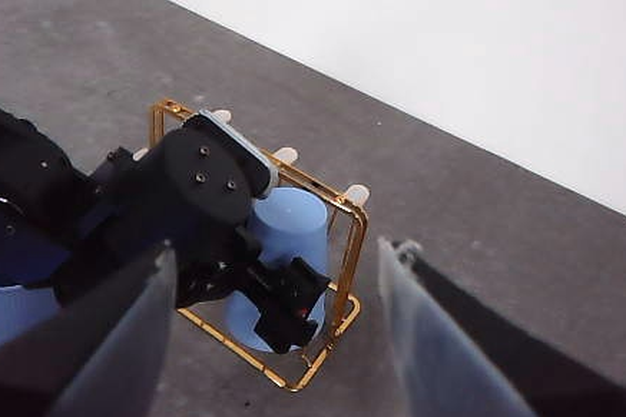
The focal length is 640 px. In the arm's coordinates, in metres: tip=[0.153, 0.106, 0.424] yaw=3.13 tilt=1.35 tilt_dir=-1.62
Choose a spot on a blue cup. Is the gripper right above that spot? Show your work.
Blue cup: pixel (287, 221)
Where the gripper would land: below the picture
Offset right in the picture ≈ 0.030 m
Offset up in the picture ≈ 0.215 m
Picture right, in the arm's axes = (cos(yaw), sin(yaw)) = (cos(3.13), sin(3.13)) = (-1.000, 0.012)
Picture up, in the arm's axes = (-sin(yaw), cos(yaw)) = (-0.012, -1.000)
Move = offset right × picture right + offset up × picture up = 0.030 × (-1.000, 0.012) + 0.215 × (-0.012, -1.000) = (-0.033, -0.215) m
New position = tip + move = (0.153, 0.106) + (-0.033, -0.215) = (0.120, -0.109) m
Distance to move = √((-0.033)² + (-0.215)²) = 0.218 m
Lined up (within 0.02 m)? 0.218 ≥ 0.02, so no
